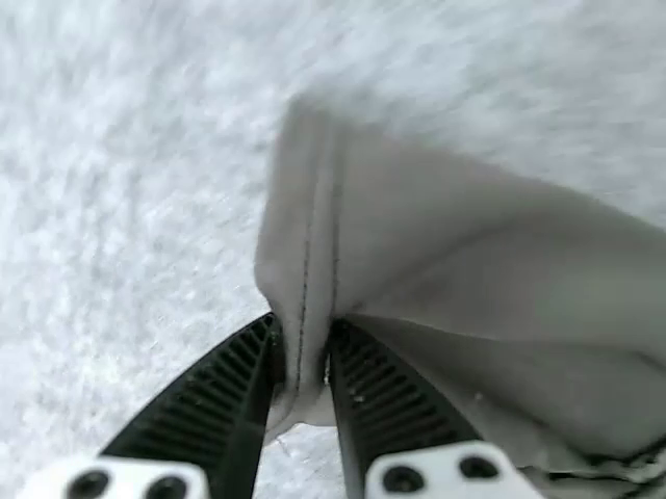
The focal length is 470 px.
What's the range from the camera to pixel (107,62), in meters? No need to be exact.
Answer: 0.15m
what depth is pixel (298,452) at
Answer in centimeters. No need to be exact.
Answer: 22cm
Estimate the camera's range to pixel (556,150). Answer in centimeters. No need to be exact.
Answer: 16cm
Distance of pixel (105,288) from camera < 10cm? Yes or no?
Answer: no
